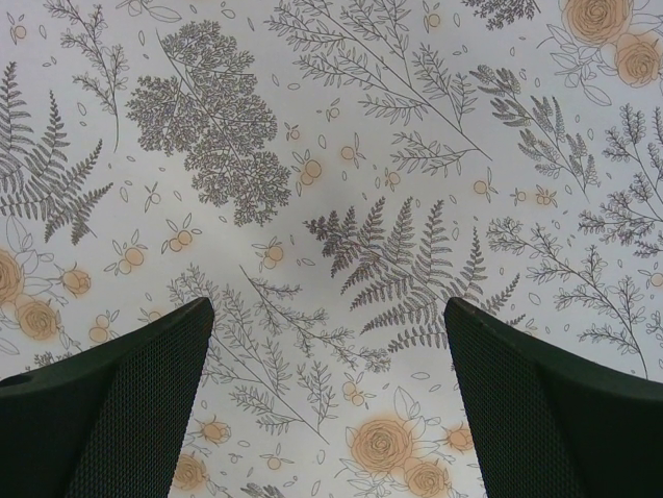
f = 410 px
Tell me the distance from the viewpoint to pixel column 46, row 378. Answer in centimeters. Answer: 7.5
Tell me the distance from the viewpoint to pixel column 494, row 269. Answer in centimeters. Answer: 26.9
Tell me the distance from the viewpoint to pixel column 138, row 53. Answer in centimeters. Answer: 25.7
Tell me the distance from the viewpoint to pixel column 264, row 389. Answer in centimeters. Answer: 28.0
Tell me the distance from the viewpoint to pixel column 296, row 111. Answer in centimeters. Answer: 26.0
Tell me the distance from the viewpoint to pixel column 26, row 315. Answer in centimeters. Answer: 27.6
